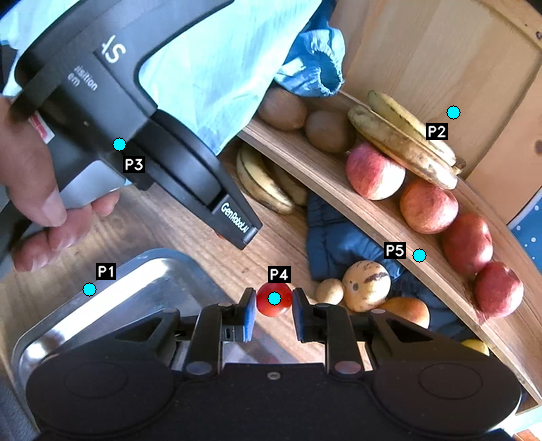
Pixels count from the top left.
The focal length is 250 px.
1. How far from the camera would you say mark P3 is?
The camera is 0.068m from mark P3.
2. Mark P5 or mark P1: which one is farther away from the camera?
I think mark P5.
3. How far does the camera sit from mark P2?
The depth is 0.225m.
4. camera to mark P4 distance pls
Looks like 0.133m.
